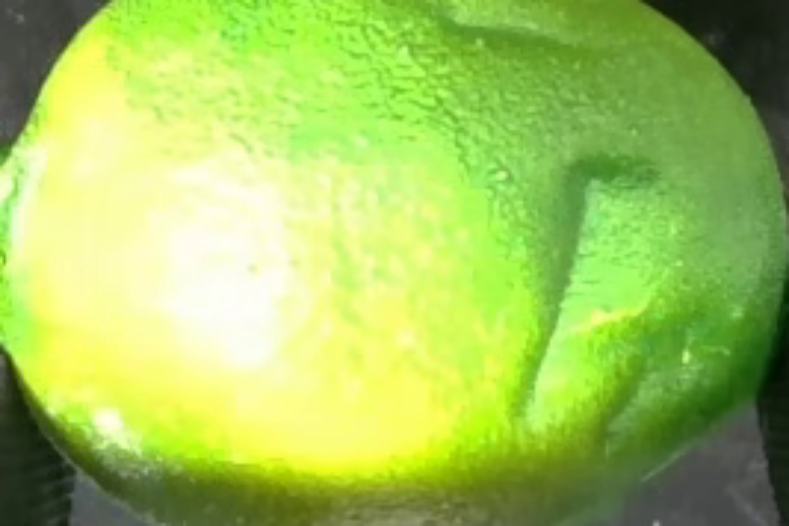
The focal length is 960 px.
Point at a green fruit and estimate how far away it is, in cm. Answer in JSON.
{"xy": [373, 217], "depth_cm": 6.7}
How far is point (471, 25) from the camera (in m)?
0.074
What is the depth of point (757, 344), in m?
0.083
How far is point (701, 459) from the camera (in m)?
0.147
